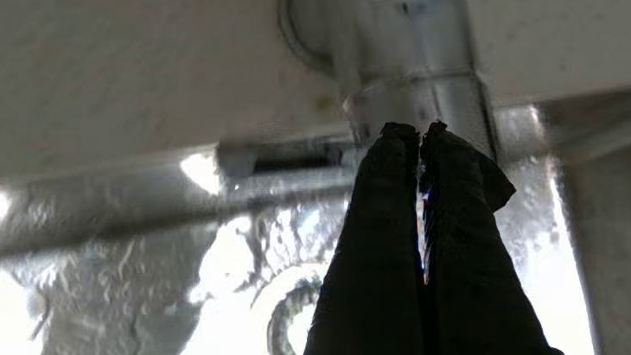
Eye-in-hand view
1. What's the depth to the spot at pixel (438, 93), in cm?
Close to 16.9 cm.
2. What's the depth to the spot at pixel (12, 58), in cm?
Close to 22.0 cm.
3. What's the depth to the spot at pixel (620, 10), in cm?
Close to 27.7 cm.
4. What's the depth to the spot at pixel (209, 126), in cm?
Close to 23.0 cm.
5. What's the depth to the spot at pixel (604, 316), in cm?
Close to 44.5 cm.
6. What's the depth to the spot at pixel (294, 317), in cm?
Close to 44.3 cm.
